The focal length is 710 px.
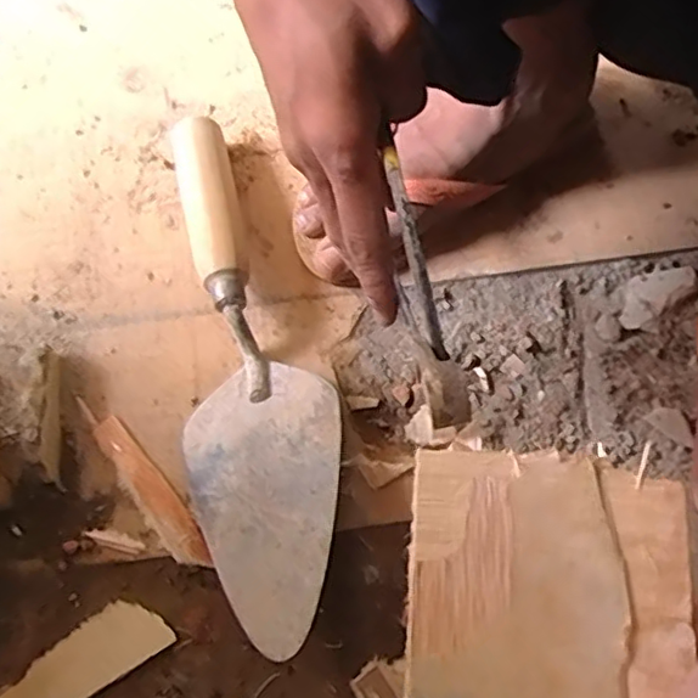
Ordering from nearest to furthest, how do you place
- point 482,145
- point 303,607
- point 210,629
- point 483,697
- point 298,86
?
point 483,697 → point 298,86 → point 303,607 → point 210,629 → point 482,145

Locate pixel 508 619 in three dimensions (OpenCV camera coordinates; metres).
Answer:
(0.050, 0.085, 0.225)

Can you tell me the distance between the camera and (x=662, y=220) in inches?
18.51

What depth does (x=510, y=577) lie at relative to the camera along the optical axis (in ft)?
0.749

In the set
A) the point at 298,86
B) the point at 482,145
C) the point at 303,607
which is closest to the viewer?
the point at 298,86

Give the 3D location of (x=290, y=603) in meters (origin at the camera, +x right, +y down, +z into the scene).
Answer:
(-0.028, 0.123, 0.343)

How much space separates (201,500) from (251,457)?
35 millimetres

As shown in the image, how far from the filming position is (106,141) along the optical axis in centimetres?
49.7

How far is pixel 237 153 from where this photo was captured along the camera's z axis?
1.607 feet

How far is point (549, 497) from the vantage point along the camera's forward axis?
0.766 ft

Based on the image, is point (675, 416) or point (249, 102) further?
point (249, 102)

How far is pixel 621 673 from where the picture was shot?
21.7 cm

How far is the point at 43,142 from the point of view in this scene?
0.493 m

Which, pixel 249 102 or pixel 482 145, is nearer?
pixel 482 145

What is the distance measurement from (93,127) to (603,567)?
0.441 m

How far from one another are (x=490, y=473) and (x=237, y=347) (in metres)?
0.238

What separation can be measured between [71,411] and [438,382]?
273 mm

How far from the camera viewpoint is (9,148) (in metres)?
0.490

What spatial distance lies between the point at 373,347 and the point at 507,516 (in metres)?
0.222

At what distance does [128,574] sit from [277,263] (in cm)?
20.7

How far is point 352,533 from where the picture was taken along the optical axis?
0.398 meters

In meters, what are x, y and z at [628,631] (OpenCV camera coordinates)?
(0.086, 0.087, 0.219)

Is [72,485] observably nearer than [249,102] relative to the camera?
Yes
